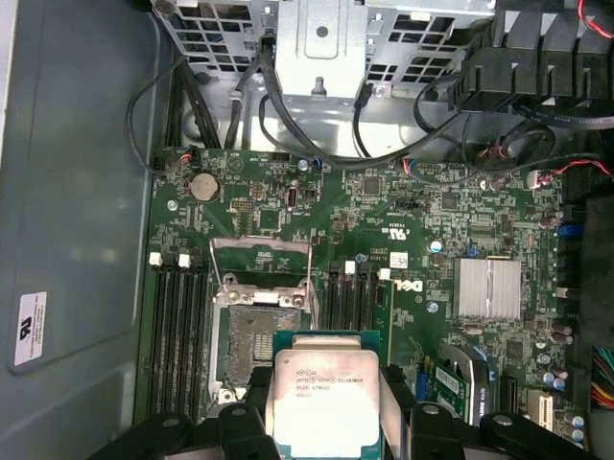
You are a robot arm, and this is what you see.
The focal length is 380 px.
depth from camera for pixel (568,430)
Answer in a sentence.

The z-distance from the camera to pixel (568,430) is 26.9 centimetres.

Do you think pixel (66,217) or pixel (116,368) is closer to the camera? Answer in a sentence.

Comparing pixel (66,217) with pixel (116,368), the nearer to the camera is pixel (66,217).

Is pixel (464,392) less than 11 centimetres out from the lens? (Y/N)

N.

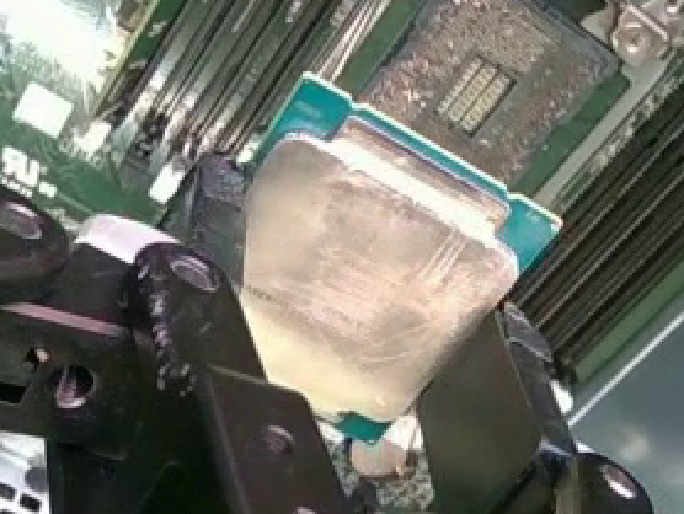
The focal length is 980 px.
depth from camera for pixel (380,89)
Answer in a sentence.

The z-distance from the camera to pixel (380,89) is 26.4 centimetres.

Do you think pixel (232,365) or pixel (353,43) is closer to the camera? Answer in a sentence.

Comparing pixel (232,365) with pixel (353,43), the nearer to the camera is pixel (232,365).

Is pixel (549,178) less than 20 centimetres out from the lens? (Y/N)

N.

